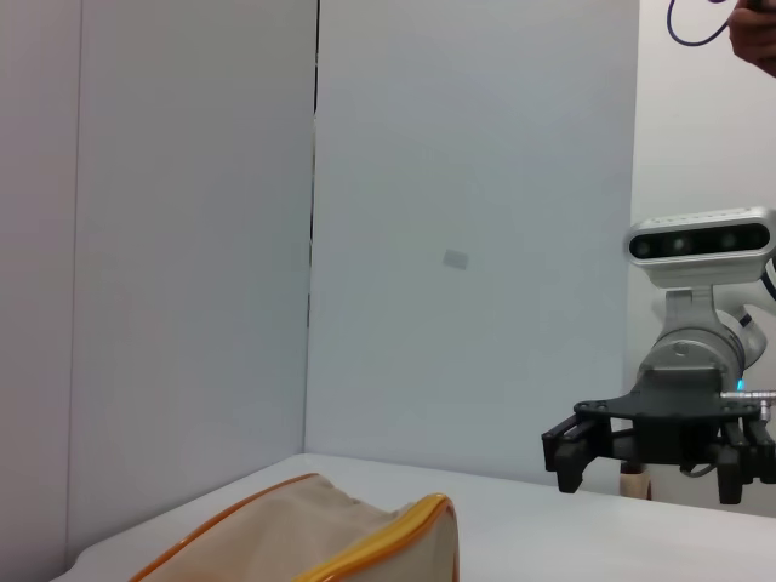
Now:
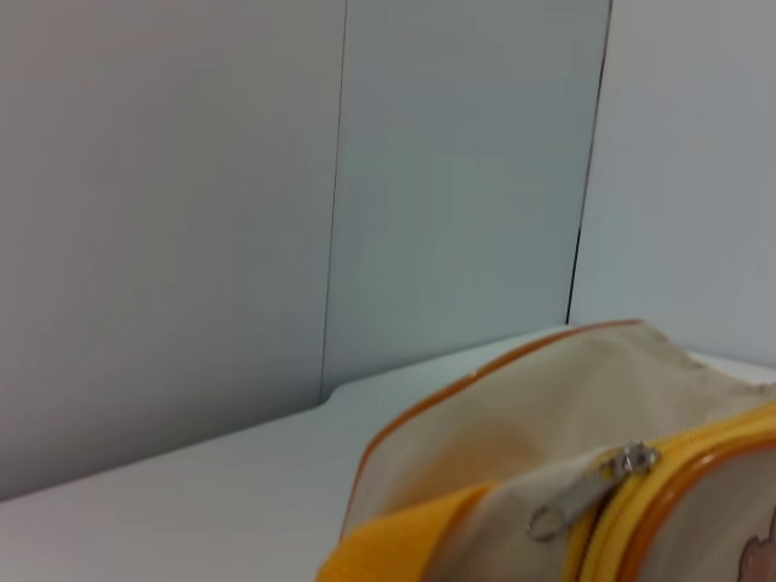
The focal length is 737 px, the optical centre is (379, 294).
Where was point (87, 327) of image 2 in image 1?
out of view
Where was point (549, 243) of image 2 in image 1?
[280, 380]
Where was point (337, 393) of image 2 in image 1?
[81, 559]
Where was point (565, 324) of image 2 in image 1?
[302, 449]
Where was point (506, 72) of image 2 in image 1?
[226, 243]
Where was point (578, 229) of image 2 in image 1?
[305, 364]
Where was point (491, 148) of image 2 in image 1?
[219, 307]
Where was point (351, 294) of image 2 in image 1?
[91, 456]
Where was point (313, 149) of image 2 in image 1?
[47, 331]
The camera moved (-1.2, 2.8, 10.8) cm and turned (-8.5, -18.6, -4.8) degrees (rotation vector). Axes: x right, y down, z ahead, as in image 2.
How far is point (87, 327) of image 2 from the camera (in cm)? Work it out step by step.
In image 1: out of view, so can't triangulate
Estimated depth ≈ 43.8 cm
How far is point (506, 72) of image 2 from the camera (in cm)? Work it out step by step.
In image 1: (226, 243)
Lens distortion: small
Corrected for the turn = (226, 243) rotated by (8.5, 18.6, 4.8) degrees = (477, 129)
Disparity in y = 129 - 72 = 57 px
Pixels from centre = 129 - 294 = -165 px
Depth = (focal length · move down - pixels from centre · move ahead) / disparity = (737 · 2.8 - (-165) · 10.8) / 57 = (2063.6 - (-1782)) / 57 = 3845.6 / 57 = 67.5 cm
